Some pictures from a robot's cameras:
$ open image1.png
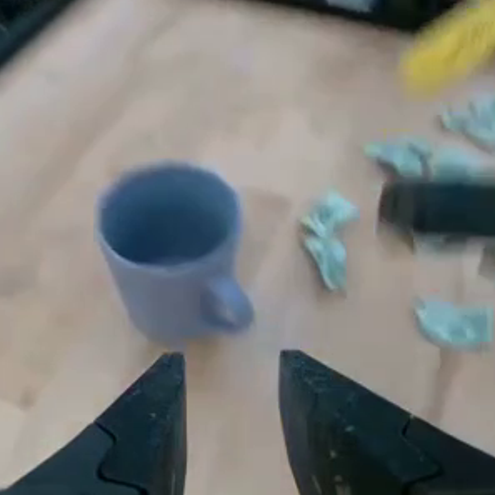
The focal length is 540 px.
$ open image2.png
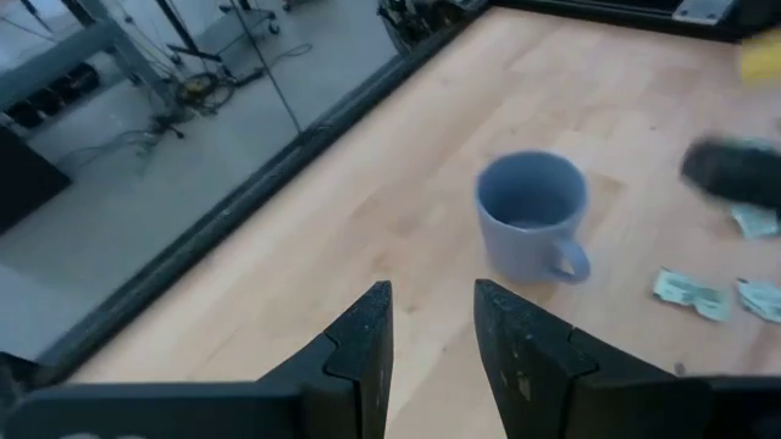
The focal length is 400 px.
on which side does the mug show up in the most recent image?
right

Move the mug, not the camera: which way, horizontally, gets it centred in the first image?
right

